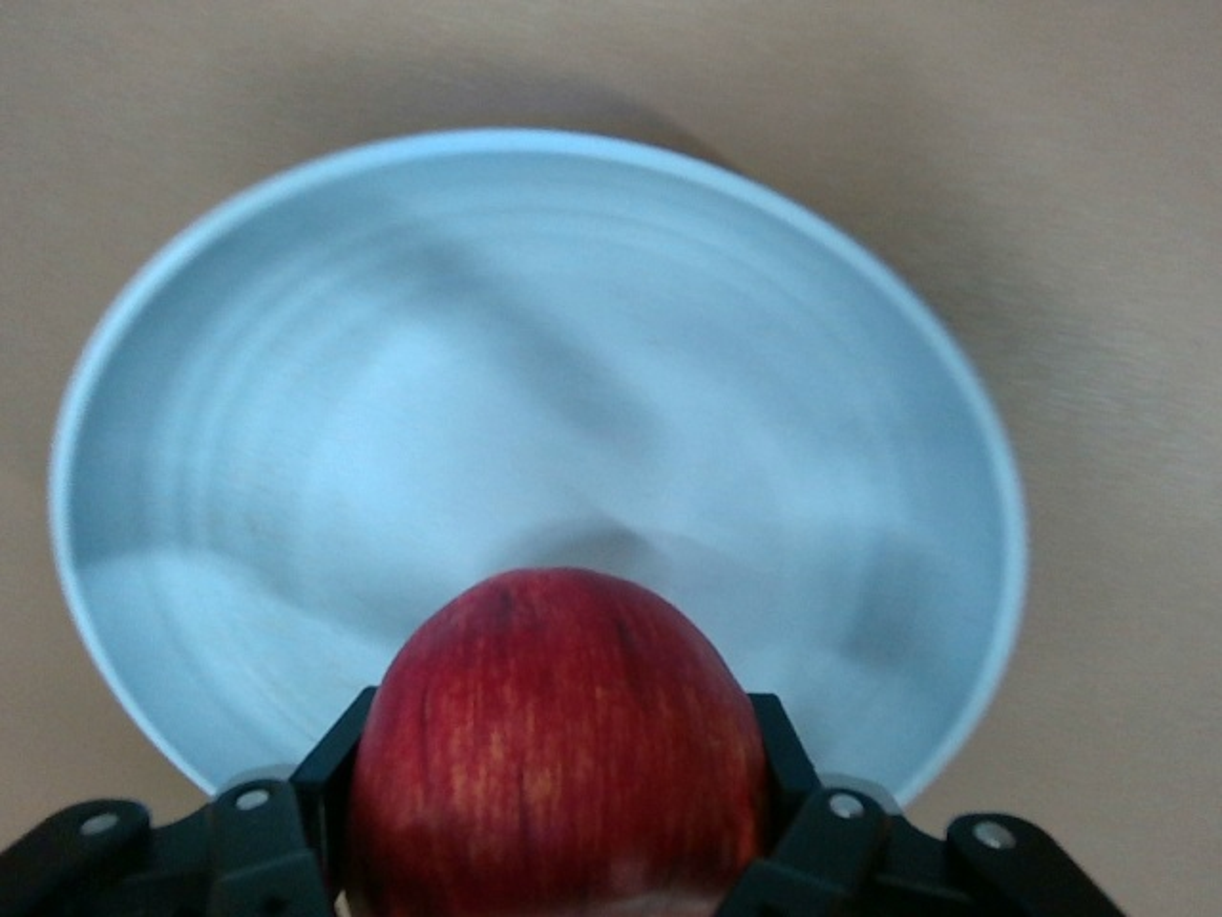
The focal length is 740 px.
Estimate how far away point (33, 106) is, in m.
0.139
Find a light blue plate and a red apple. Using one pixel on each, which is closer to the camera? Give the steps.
Light blue plate: pixel (535, 363), depth ≈ 15.4 cm
Red apple: pixel (554, 736), depth ≈ 10.6 cm
Depths: 10.6 < 15.4
Answer: red apple
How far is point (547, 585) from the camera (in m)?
0.129
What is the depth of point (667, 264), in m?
0.139
